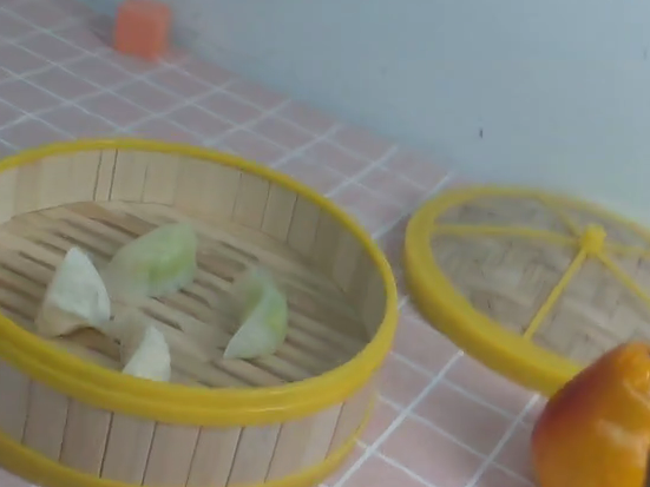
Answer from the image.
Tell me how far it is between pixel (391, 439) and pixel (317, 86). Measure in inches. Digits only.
14.9
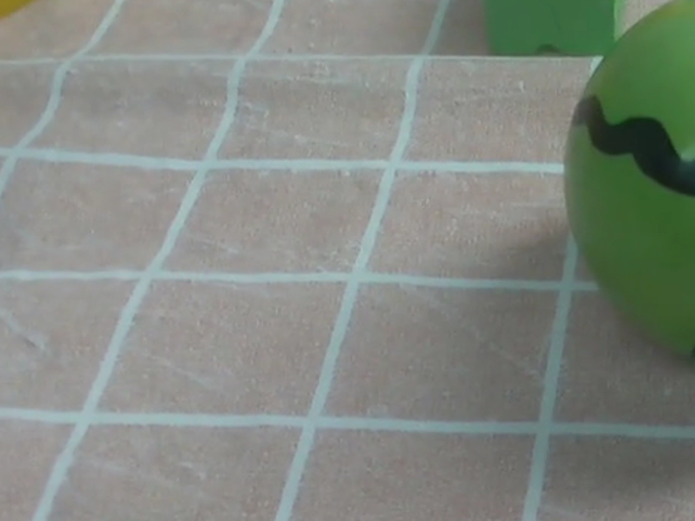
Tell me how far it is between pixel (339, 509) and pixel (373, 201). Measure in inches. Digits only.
3.4
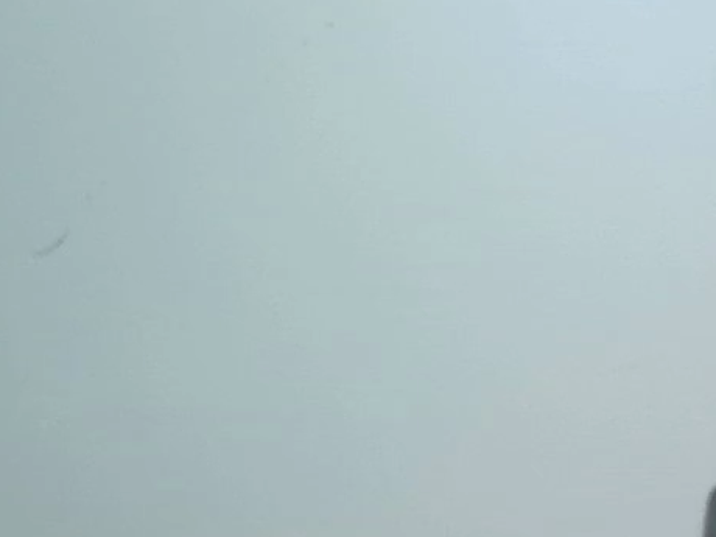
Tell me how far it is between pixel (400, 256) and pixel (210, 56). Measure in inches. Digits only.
3.5
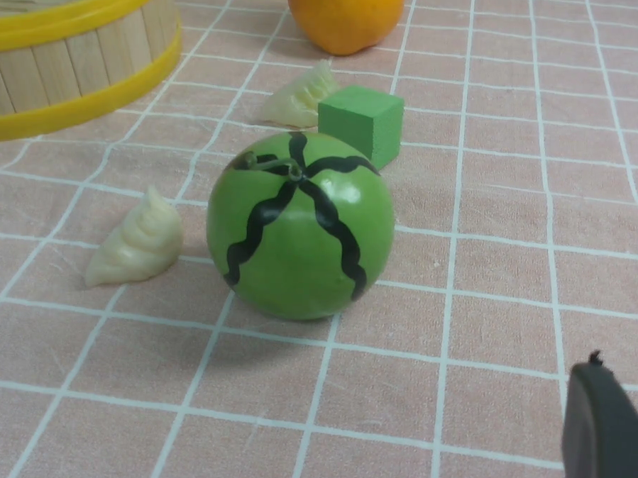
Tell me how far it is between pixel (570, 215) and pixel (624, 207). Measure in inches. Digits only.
1.3
